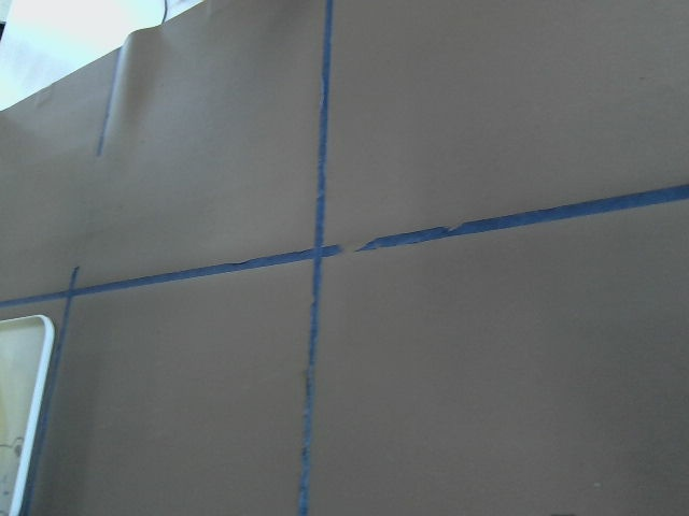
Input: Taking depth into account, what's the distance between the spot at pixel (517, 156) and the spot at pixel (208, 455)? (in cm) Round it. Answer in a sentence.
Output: The vector from the spot at pixel (517, 156) to the spot at pixel (208, 455) has a length of 38 cm.
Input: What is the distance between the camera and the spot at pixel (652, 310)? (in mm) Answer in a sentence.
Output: The spot at pixel (652, 310) is at a depth of 316 mm.
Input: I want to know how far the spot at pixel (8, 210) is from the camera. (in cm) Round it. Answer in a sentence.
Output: Along the camera's viewing axis, the spot at pixel (8, 210) is 83 cm out.
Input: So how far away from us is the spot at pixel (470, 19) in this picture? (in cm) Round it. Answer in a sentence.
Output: The spot at pixel (470, 19) sits 45 cm from the camera.
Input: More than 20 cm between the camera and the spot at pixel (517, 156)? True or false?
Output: True.
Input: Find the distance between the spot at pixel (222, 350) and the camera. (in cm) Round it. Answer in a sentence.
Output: Relative to the camera, the spot at pixel (222, 350) sits at a depth of 50 cm.
